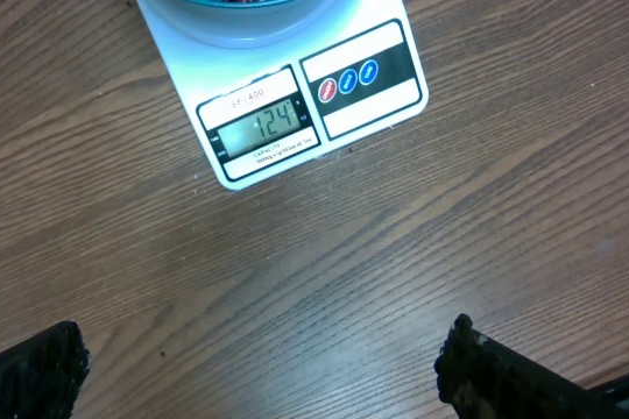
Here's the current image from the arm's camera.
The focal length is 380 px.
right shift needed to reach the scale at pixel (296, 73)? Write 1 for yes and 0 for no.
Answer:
1
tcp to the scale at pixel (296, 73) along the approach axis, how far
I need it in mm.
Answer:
188 millimeters
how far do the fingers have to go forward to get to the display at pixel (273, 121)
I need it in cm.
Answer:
18.2 centimeters
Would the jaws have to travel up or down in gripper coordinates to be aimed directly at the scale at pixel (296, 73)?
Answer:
up
